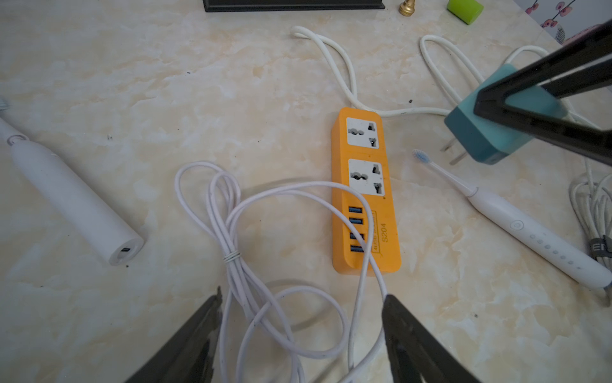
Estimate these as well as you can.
Suppose the robot picks up the orange power strip, then the teal charger block at pixel (489, 140). Which way does its hand move between the picks, left or right?
=> Right
Suppose the lens is sharp at the distance of the teal charger block at pixel (489, 140). Is the orange power strip blurry from being in front of the focus or behind the focus?
=> Behind the focus
After giving the photo a quarter turn to the left, is the gripper below or above the orange power strip?
=> Below
Sideways bump of the teal charger block at pixel (489, 140) with the gripper: leading edge is right or left, camera view?
=> Right
